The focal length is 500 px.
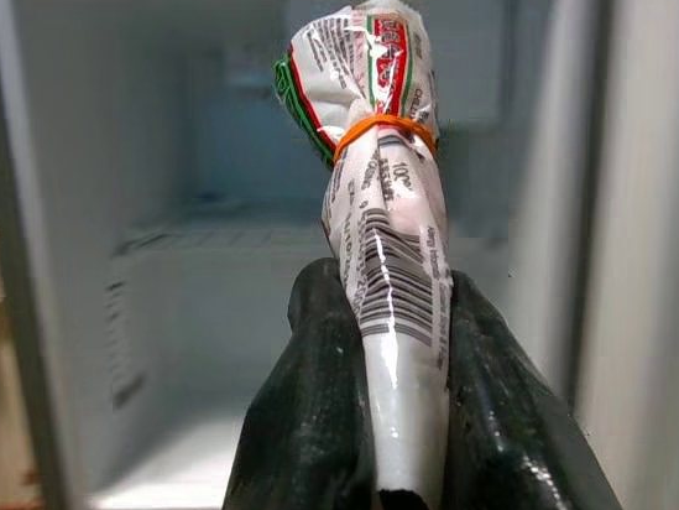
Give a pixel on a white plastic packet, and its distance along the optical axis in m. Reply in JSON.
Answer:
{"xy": [381, 197], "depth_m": 0.082}

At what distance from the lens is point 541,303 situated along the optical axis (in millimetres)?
370

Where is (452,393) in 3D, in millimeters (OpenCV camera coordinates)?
(15, 18, 65)

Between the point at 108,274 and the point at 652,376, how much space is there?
377mm

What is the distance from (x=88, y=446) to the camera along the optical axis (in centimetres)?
37.5

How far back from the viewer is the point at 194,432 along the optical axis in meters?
0.468

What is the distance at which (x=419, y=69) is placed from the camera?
0.117 m

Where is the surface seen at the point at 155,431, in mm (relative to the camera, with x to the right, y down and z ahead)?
(-169, 161, 460)

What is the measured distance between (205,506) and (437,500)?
1.212ft

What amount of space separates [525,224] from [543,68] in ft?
0.385

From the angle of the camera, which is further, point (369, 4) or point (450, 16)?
point (450, 16)

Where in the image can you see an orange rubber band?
[393,121]

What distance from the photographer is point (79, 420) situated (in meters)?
0.366

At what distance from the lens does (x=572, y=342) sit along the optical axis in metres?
0.324

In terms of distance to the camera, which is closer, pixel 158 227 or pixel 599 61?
pixel 599 61

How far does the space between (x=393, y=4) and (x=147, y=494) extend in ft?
1.301

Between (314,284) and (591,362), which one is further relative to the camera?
(591,362)

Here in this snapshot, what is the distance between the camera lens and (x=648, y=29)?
242 millimetres

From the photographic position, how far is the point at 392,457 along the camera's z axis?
60 mm
